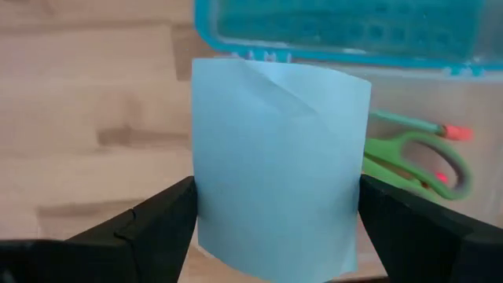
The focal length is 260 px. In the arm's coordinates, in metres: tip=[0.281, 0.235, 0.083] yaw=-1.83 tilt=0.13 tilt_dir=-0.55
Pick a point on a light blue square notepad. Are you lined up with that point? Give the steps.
Light blue square notepad: pixel (280, 113)
Where the gripper would land: (280, 186)
Error right in the image ≈ -0.004 m
Error up in the image ≈ 0.034 m
Image right, in the arm's axes = (cos(yaw), sin(yaw)) = (cos(-1.83), sin(-1.83)) = (-0.256, -0.967)
Image up, in the arm's axes = (-sin(yaw), cos(yaw)) = (0.967, -0.256)
Move = error right * image right + error up * image up = -0.004 * (-0.256, -0.967) + 0.034 * (0.967, -0.256) = (0.034, -0.005) m
Goal = tip + move = (0.281, 0.235) + (0.034, -0.005) = (0.315, 0.230) m
Distance to move = sqrt(0.034^2 + (-0.005)^2) = 0.034 m
Lined up (within 0.02 m)? 0.034 >= 0.02, so no
